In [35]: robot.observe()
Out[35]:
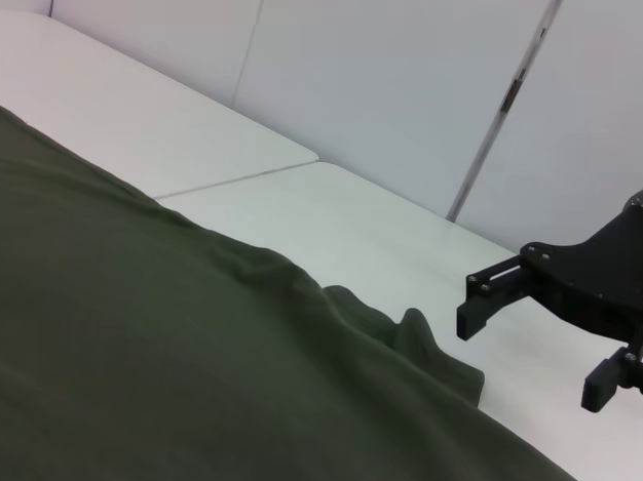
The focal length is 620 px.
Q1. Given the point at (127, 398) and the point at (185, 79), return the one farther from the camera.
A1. the point at (185, 79)

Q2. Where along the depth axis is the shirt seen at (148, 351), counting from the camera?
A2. approximately 0.378 m

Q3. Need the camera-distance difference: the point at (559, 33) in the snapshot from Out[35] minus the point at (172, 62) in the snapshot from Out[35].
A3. approximately -0.235 m

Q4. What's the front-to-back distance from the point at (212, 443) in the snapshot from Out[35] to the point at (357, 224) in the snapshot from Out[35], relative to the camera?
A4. approximately 0.392 m

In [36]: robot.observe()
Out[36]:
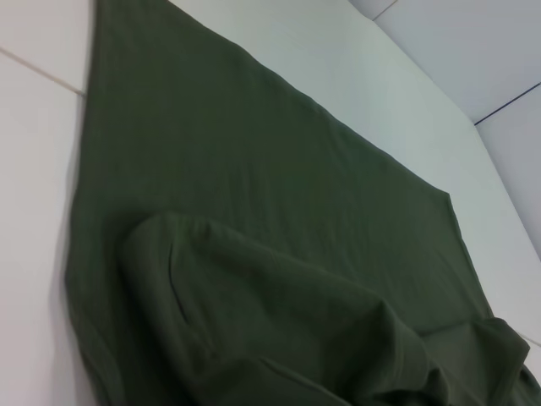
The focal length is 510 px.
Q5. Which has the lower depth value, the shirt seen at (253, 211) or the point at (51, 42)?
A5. the point at (51, 42)

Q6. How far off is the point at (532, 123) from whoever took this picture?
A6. approximately 1.055 m

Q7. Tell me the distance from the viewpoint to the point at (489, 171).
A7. approximately 1.004 m

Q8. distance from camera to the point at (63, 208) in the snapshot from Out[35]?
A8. approximately 0.492 m

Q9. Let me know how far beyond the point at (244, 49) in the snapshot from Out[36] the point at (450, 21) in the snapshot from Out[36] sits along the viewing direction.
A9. approximately 0.452 m

